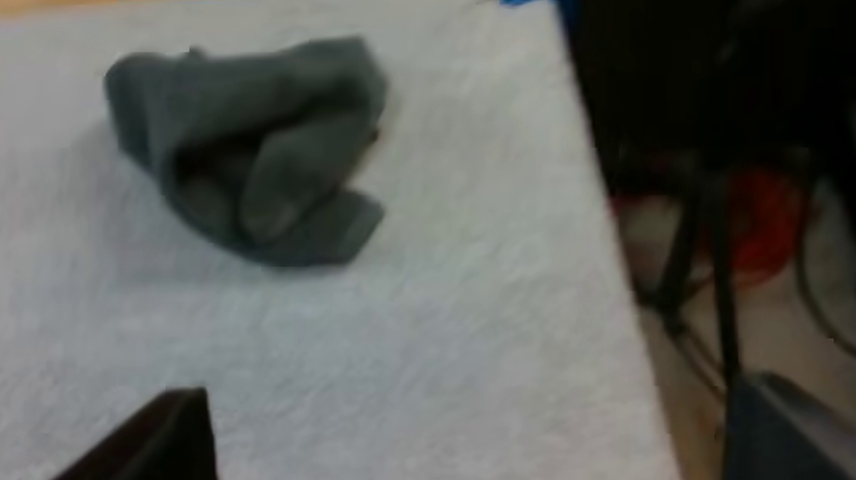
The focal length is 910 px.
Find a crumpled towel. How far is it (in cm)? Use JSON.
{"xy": [248, 146], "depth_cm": 54.3}
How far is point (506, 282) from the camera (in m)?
0.52
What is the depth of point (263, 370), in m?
0.49
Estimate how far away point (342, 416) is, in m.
0.48
